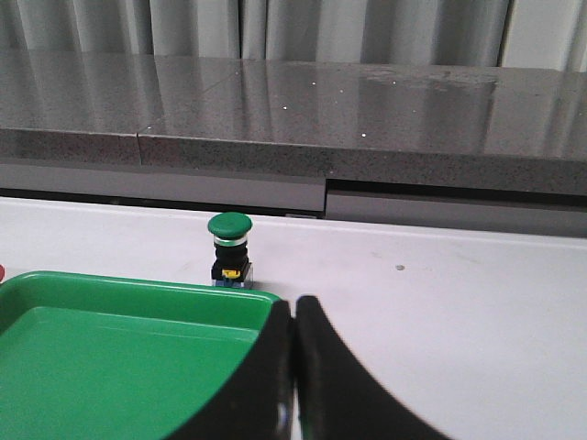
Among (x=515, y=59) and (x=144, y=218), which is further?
(x=515, y=59)

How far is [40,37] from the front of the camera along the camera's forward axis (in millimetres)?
1155

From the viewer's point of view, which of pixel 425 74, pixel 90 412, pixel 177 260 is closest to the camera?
pixel 90 412

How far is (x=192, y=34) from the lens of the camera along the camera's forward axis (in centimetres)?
117.5

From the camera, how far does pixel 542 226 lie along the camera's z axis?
53.3 centimetres

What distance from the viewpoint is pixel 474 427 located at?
0.302 m

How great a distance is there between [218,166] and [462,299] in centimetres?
30.3

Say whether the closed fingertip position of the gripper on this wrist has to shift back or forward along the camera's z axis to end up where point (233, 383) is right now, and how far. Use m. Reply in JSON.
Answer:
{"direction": "back", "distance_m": 0.040}

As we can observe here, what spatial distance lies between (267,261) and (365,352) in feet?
0.505

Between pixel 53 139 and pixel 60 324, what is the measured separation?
0.866ft

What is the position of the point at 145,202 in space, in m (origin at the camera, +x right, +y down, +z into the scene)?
(-0.191, -0.010, 0.595)

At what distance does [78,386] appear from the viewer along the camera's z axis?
32.4 centimetres

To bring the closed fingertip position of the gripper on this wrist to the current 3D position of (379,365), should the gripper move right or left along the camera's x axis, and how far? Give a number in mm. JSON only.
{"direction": "right", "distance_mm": 65}

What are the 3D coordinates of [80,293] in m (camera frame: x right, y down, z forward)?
(-0.184, 0.074, 0.398)

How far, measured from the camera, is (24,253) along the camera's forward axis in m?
0.487

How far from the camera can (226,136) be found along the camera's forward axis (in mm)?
541

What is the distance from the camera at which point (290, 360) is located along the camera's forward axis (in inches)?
3.29

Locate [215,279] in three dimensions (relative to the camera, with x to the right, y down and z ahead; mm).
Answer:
(-66, 62, 400)

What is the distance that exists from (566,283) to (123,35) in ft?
3.785

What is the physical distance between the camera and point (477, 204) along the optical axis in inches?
20.93

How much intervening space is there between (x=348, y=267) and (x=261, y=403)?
40.5cm

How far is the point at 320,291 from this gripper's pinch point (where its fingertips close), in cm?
31.9

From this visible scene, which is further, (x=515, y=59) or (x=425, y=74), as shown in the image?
(x=515, y=59)

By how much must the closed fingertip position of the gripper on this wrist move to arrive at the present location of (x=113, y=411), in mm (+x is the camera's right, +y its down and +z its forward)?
(-122, 104, 189)

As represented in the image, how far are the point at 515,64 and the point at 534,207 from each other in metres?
0.690

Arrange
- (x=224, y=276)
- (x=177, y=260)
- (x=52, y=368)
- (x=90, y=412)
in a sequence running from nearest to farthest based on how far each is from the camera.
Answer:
(x=90, y=412)
(x=52, y=368)
(x=224, y=276)
(x=177, y=260)

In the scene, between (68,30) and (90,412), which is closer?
(90,412)
